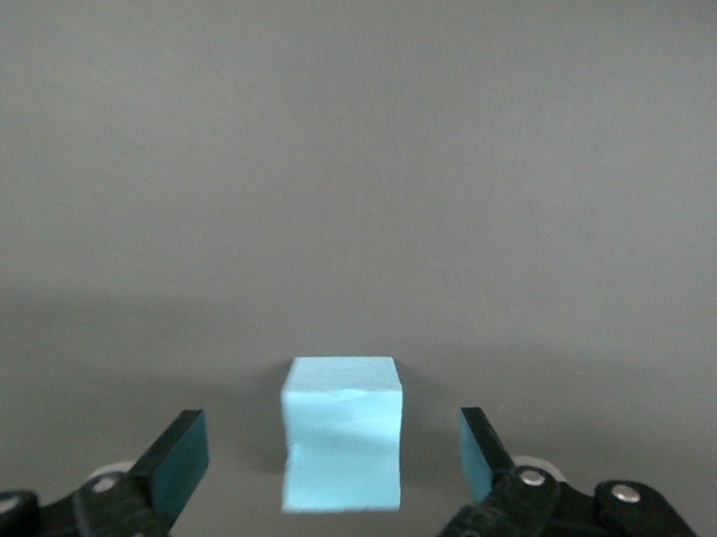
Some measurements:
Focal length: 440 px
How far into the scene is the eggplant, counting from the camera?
The camera can't see the eggplant from here.
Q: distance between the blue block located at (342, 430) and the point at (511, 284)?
138 millimetres.
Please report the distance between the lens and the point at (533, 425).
285 millimetres.
